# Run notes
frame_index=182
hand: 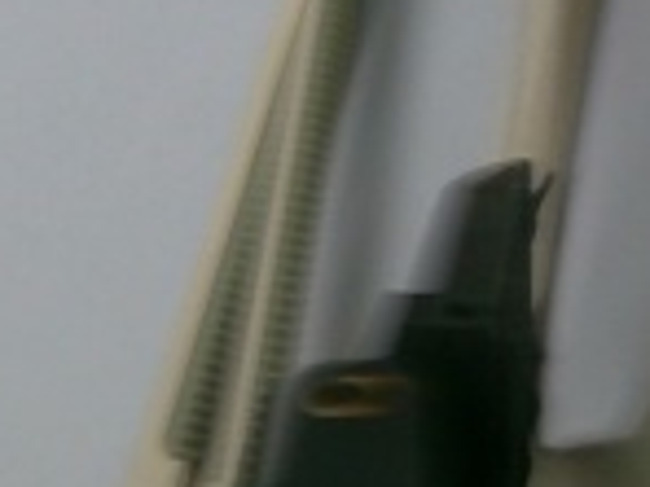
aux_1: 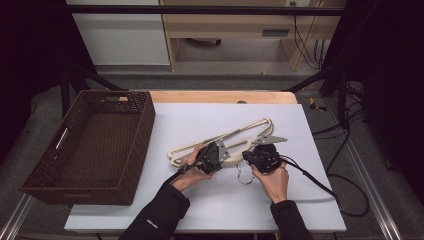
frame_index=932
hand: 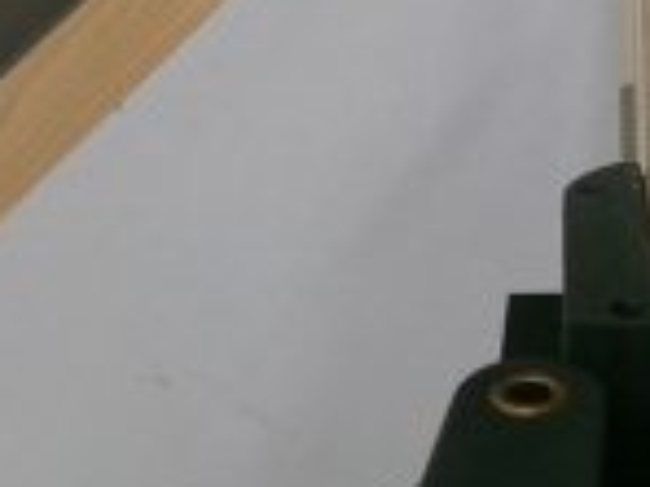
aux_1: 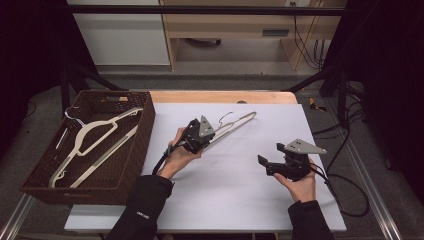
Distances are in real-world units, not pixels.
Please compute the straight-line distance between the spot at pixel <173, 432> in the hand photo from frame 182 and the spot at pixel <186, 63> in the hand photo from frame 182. 8.7 centimeters
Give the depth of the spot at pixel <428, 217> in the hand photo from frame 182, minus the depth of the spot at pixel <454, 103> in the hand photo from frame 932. -9.8 centimeters
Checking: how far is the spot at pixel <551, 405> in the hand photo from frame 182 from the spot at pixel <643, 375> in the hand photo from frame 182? 1.5 centimeters
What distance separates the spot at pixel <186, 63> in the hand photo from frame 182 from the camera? 21.7 centimeters
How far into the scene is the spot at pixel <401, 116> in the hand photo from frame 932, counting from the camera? 27.0 centimeters
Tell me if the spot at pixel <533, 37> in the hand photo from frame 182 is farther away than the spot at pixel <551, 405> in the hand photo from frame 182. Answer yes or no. Yes
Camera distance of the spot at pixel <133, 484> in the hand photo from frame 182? 18.3 centimeters
